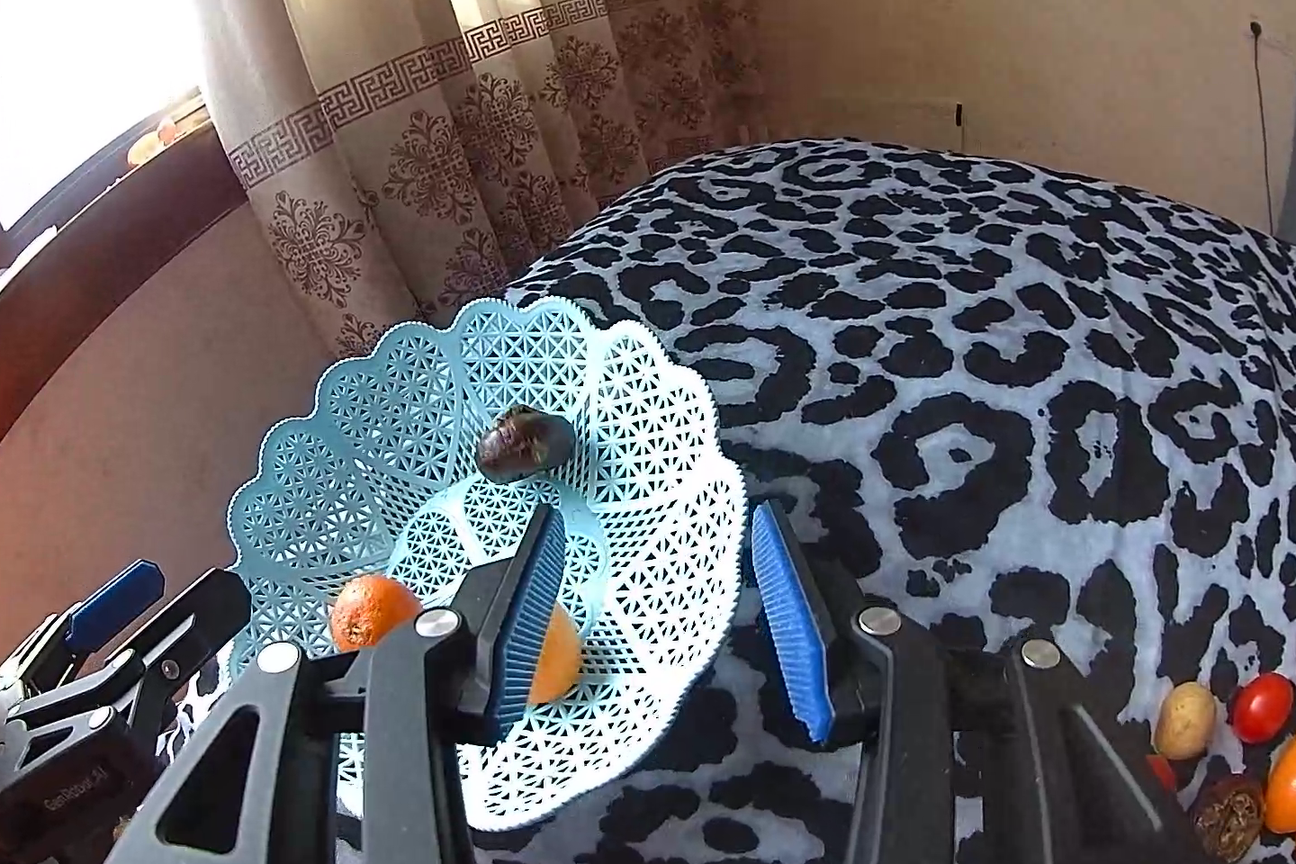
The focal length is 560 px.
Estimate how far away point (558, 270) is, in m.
0.353
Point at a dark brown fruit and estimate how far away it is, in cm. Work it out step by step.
Pixel: (524, 443)
Opposite edges: (475, 455), (572, 427)
Apparent size = √((572 − 475)² + (455 − 427)²) = 101 px
Physical size ≈ 4.4 cm
Depth = focal length × physical size ÷ apparent size = 560 × 4.4 ÷ 101 = 24.4 cm
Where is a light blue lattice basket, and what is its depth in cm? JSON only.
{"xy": [663, 430], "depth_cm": 21.3}
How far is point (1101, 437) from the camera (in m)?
0.186
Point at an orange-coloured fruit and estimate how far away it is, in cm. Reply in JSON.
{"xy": [555, 660], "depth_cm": 16.4}
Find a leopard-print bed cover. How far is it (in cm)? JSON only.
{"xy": [1023, 367], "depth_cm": 22.3}
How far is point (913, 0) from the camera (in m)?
1.101
